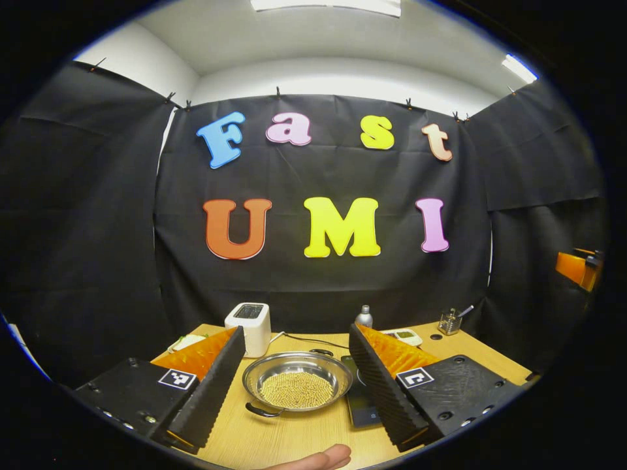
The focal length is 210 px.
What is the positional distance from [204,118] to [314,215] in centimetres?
89.6

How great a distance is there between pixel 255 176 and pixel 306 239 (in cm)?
40.5

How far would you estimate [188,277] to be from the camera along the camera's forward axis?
833 mm

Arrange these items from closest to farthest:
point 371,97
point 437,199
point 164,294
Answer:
point 164,294, point 437,199, point 371,97

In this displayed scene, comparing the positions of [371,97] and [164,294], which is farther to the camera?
[371,97]

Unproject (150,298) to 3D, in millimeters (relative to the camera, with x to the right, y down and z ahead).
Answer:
(-743, 331, 701)

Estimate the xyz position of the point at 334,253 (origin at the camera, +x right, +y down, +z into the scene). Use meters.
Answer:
(0.095, 0.094, 0.920)

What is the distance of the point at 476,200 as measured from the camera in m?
0.863

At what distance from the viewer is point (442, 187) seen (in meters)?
0.906

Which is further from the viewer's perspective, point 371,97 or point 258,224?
point 371,97

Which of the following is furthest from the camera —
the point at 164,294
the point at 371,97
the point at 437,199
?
the point at 371,97

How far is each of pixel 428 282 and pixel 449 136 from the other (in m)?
0.966

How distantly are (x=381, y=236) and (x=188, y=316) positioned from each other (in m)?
1.026

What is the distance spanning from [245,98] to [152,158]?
25.89 inches

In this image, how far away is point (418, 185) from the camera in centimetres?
92.9

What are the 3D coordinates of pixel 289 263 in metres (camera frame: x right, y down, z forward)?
(-0.106, 0.141, 0.896)

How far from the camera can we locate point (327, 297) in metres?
0.892

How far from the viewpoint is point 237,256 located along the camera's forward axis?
2.862 feet

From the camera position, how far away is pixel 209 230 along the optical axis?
0.858 metres

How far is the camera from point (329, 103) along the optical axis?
96.2cm

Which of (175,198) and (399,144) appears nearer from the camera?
(175,198)

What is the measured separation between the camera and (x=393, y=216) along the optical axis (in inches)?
36.67

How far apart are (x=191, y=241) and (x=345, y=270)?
2.382ft
